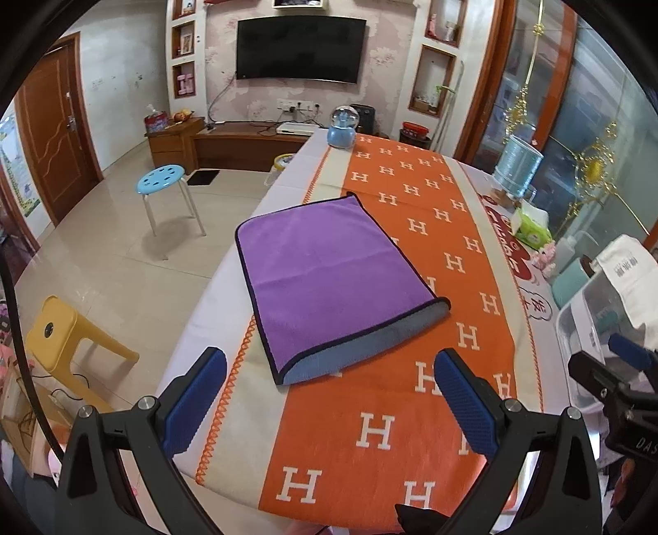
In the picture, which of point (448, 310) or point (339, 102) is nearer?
point (448, 310)

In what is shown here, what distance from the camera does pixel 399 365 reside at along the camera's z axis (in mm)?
337

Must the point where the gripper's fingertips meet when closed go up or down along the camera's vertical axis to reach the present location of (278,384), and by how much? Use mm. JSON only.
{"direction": "down", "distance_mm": 98}

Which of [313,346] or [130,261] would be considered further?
[130,261]

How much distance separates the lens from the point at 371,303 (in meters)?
0.398

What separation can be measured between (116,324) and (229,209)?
1.130m

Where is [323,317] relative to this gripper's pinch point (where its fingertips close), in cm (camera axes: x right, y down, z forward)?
(-0.5, 2.3, 24.0)

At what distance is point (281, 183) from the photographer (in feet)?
1.999

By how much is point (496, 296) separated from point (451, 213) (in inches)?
10.89

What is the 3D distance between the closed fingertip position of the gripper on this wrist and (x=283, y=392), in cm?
20.7

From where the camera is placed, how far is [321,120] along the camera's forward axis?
200.9 cm

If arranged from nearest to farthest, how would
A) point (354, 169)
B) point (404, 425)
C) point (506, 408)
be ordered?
point (506, 408), point (404, 425), point (354, 169)

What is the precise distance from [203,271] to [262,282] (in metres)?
1.139

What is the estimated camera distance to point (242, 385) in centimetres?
29.5

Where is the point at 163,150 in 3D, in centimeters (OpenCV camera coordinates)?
(-158.5, -124.1, 183.7)

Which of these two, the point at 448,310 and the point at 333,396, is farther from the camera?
the point at 448,310

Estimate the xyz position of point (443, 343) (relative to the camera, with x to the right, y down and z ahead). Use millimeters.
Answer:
(185, 103, 366)

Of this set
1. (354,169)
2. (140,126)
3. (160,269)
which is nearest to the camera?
(354,169)

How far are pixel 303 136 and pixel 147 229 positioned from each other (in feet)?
4.704

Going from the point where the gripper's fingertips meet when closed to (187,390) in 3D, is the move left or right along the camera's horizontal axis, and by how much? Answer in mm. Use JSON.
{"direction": "left", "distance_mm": 50}

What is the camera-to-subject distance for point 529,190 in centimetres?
66.3

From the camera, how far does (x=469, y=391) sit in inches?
3.02

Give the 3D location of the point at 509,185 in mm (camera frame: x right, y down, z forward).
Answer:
(621, -317, 652)

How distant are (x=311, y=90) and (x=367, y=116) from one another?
0.600 m

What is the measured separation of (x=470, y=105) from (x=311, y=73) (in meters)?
1.300

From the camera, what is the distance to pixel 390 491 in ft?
0.726

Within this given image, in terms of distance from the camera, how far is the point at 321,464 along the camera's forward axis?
24.2 cm
